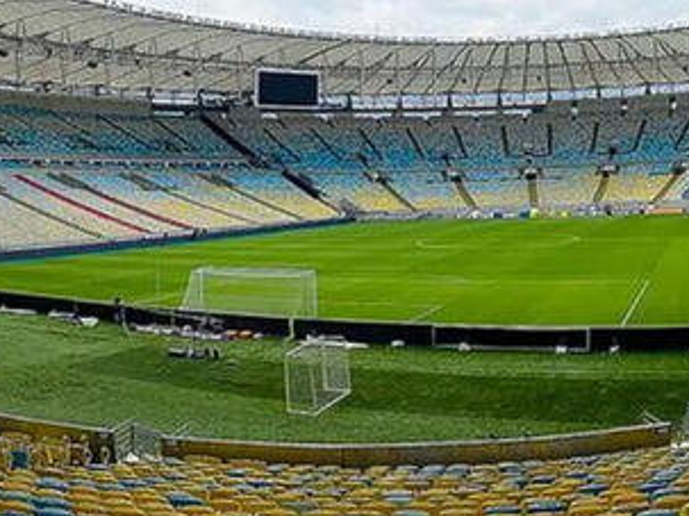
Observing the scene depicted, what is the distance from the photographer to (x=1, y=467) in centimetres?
1283

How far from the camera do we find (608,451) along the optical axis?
49.1 feet

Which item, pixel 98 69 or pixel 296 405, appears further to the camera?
pixel 98 69

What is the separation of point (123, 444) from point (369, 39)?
54857mm

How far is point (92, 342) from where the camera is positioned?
2589 cm

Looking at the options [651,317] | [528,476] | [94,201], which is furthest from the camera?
[94,201]

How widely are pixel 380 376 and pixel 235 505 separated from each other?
11.7 m

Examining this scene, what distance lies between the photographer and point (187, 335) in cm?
2608

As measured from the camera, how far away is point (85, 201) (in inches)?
2427

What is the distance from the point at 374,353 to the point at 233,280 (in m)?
11.9

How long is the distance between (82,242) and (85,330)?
89.5ft

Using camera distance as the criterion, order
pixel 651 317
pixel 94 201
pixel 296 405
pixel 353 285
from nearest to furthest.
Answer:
pixel 296 405 → pixel 651 317 → pixel 353 285 → pixel 94 201

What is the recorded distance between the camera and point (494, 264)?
39.4 metres

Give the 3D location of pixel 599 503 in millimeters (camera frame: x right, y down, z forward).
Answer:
(2501, 2408, 8628)

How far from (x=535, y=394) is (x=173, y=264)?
2798 centimetres

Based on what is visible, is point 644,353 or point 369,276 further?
point 369,276

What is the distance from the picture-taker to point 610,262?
125 ft

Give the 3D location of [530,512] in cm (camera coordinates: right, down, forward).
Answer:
(182, 248, 861)

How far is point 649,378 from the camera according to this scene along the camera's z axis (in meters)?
19.4

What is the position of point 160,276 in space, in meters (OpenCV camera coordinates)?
(-8.03, 0.79, 39.19)

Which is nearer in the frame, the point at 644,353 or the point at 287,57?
the point at 644,353

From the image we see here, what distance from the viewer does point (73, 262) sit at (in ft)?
153

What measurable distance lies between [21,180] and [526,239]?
34.7 m
